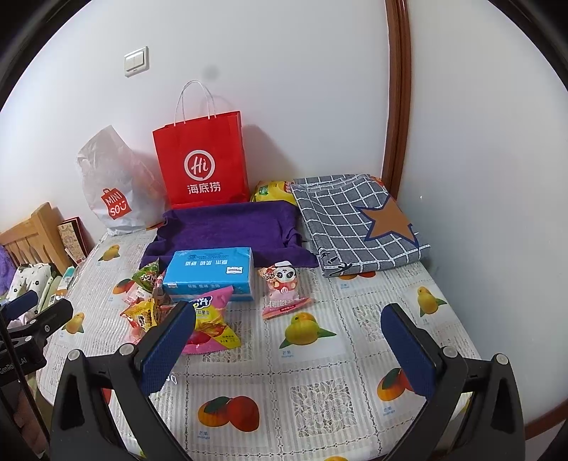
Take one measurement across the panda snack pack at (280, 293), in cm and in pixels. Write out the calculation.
Physical span ≈ 8.1 cm
Endpoints: (271, 266), (287, 312)
Span in the image = √((287 − 271)² + (312 − 266)²) = 49 px
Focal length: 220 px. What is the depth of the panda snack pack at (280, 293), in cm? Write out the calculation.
Distance from the camera = focal length × physical span / span in the image = 220 × 8.1 / 49 = 36.4 cm
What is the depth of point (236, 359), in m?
0.275
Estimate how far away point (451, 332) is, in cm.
28.4
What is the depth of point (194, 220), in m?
0.563
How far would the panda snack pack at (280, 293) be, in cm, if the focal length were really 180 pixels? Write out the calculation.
Distance from the camera = focal length × physical span / span in the image = 180 × 8.1 / 49 = 29.8 cm
